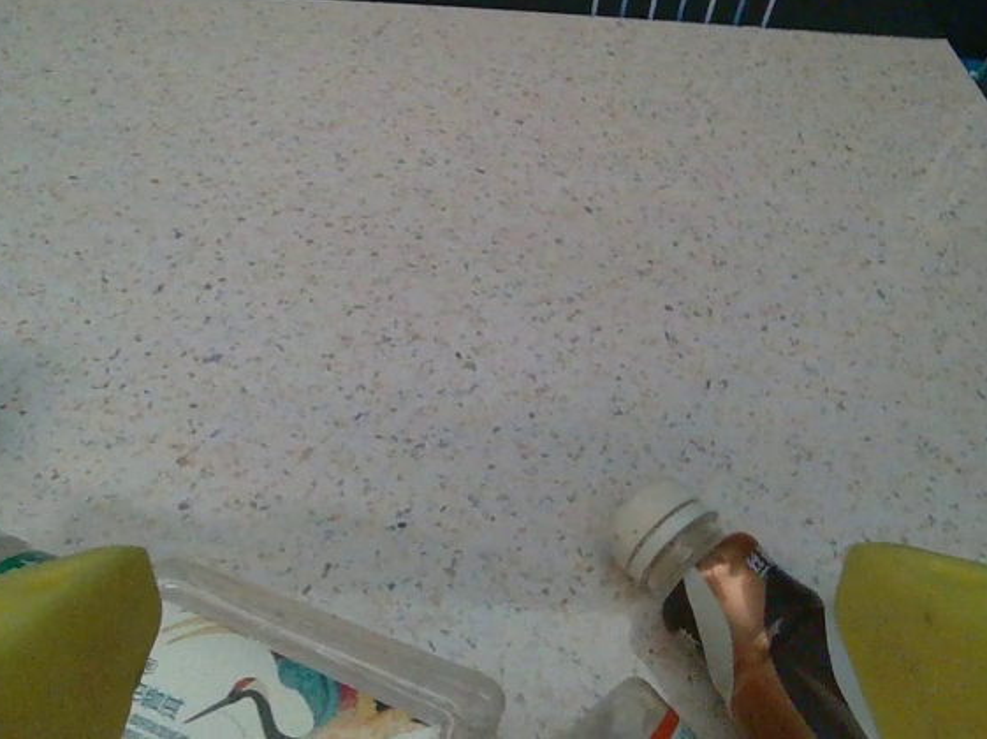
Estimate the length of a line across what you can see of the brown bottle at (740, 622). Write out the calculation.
Actual size: about 3.2 cm
Edges: (704, 650), (798, 581)
Size in the image = sqrt((798 - 704)^2 + (650 - 581)^2) = 117 px
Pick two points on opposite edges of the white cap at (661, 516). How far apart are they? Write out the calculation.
Actual size: about 3.0 cm
Edges: (616, 560), (687, 492)
Size in the image = sqrt((687 - 616)^2 + (560 - 492)^2) = 98 px
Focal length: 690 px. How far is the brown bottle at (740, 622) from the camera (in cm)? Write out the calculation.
Depth = focal length * actual size / size in the image = 690 * 3.2 / 117 = 18.9 cm
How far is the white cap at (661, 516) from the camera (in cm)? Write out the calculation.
Depth = focal length * actual size / size in the image = 690 * 3.0 / 98 = 21.1 cm
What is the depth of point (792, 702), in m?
0.166
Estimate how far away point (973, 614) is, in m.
0.069
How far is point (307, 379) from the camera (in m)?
0.266
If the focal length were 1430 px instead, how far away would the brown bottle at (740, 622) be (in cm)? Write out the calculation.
Depth = focal length * actual size / size in the image = 1430 * 3.2 / 117 = 39.1 cm
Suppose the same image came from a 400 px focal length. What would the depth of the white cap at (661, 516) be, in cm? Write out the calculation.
Depth = focal length * actual size / size in the image = 400 * 3.0 / 98 = 12.2 cm
